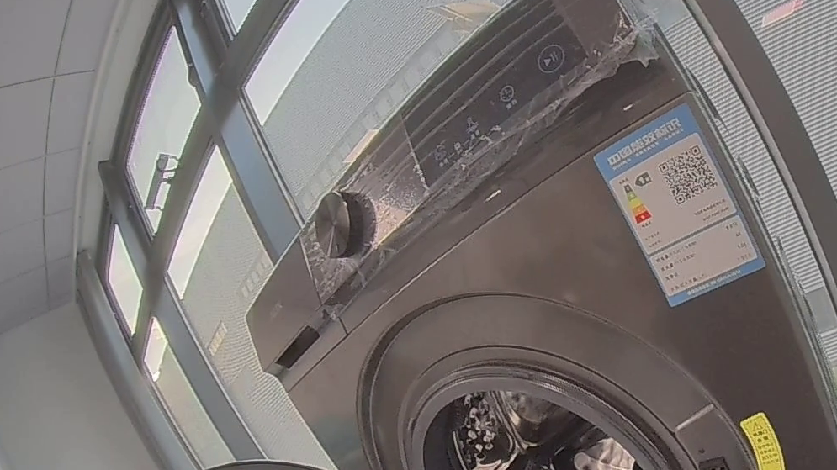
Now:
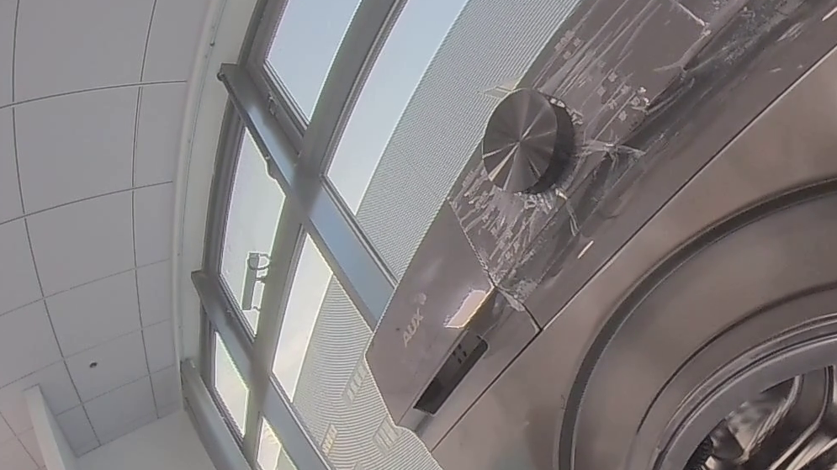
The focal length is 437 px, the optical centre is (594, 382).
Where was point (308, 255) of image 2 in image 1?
[214, 166]
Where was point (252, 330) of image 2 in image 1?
[152, 228]
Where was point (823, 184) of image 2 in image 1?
[489, 293]
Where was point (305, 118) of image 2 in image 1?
[234, 28]
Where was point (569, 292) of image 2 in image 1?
[362, 318]
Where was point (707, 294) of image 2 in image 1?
[435, 337]
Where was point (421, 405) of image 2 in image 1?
[280, 361]
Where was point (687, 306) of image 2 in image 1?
[425, 341]
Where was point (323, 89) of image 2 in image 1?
[254, 3]
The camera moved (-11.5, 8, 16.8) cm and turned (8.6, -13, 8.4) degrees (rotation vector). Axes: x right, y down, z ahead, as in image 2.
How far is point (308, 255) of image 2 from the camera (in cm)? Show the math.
Same point in image 1: (214, 166)
Lens distortion: too large to triangulate
Depth ≈ 164.1 cm
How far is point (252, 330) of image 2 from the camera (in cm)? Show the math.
Same point in image 1: (152, 228)
Lens distortion: too large to triangulate
Depth ≈ 226.0 cm
